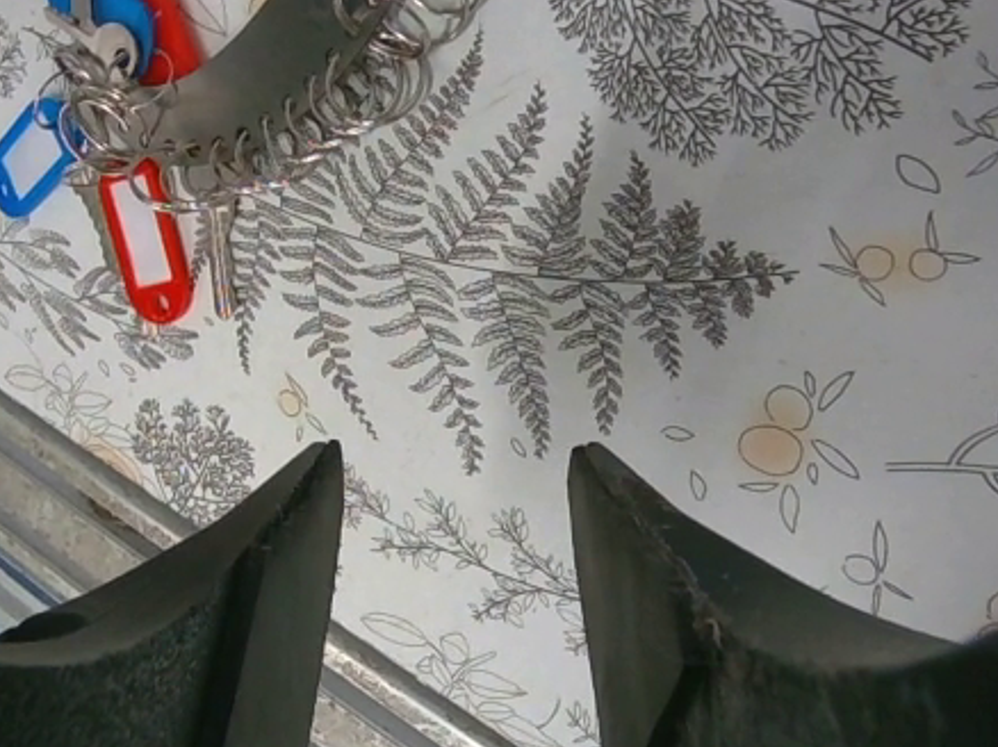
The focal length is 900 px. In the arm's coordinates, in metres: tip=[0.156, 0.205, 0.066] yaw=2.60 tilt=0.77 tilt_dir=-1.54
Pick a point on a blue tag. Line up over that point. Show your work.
Blue tag: pixel (30, 156)
Spot straight below the gripper: (586, 374)
Offset right in the picture: about -0.176 m
Offset up in the picture: about 0.046 m
Picture right, in the arm's axes = (cos(yaw), sin(yaw)) = (cos(2.60), sin(2.60)) = (-0.857, 0.516)
Picture up, in the arm's axes = (-sin(yaw), cos(yaw)) = (-0.516, -0.857)
Move = offset right * picture right + offset up * picture up = -0.176 * (-0.857, 0.516) + 0.046 * (-0.516, -0.857) = (0.127, -0.130) m
Goal = tip + move = (0.156, 0.205) + (0.127, -0.130) = (0.283, 0.075) m
Distance to move = sqrt(0.127^2 + (-0.130)^2) = 0.182 m
Lined up before moving (within 0.02 m)? 0.182 >= 0.02, so no
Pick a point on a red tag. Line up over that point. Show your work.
Red tag: pixel (176, 55)
Spot straight below the gripper: (586, 374)
Offset right in the picture: about -0.111 m
Offset up in the picture: about 0.072 m
Picture right, in the arm's axes = (cos(yaw), sin(yaw)) = (cos(2.60), sin(2.60)) = (-0.857, 0.516)
Picture up, in the arm's axes = (-sin(yaw), cos(yaw)) = (-0.516, -0.857)
Move = offset right * picture right + offset up * picture up = -0.111 * (-0.857, 0.516) + 0.072 * (-0.516, -0.857) = (0.058, -0.119) m
Goal = tip + move = (0.156, 0.205) + (0.058, -0.119) = (0.214, 0.086) m
Distance to move = sqrt(0.058^2 + (-0.119)^2) = 0.132 m
Lined up before moving (within 0.02 m)? 0.132 >= 0.02, so no
